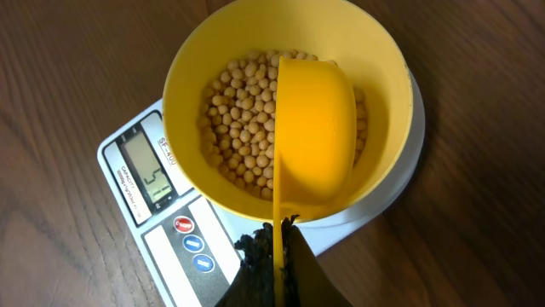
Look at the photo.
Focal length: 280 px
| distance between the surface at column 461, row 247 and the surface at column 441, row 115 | 9.4 cm |
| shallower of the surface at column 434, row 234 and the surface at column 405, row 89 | the surface at column 405, row 89 |
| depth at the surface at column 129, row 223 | 19.4 cm |
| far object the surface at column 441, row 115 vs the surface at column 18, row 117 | the surface at column 18, row 117 |
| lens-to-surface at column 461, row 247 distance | 18.5 cm |
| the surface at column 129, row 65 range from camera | 24.1 cm |
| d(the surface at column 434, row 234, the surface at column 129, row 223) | 21.2 cm |
